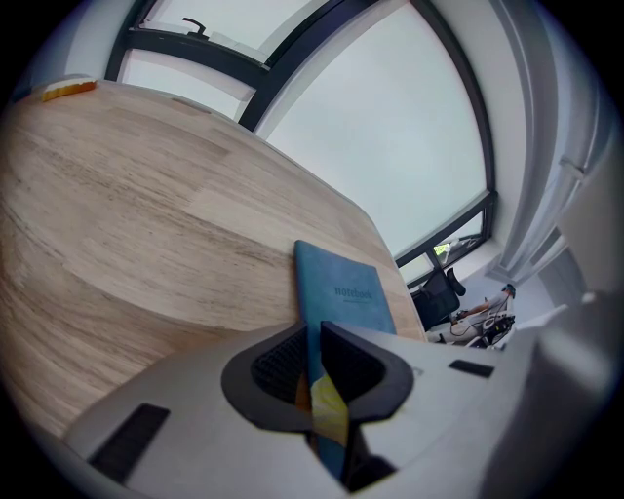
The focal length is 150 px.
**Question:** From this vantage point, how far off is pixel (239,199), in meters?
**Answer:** around 0.145 m

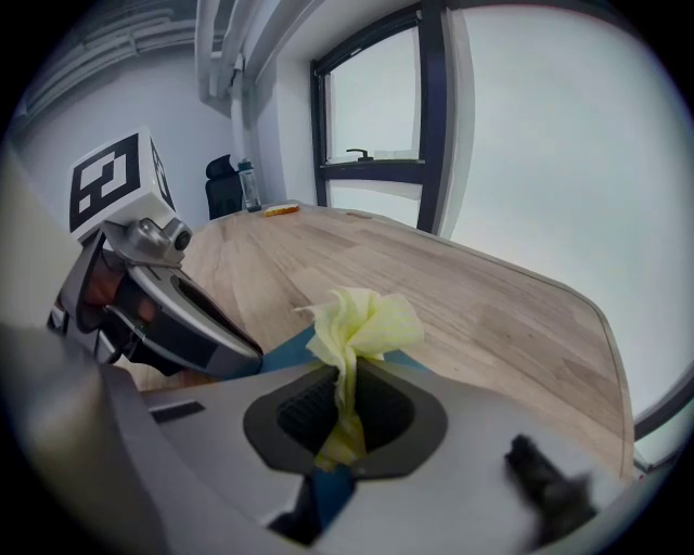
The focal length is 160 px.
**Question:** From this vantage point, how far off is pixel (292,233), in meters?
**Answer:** around 0.393 m

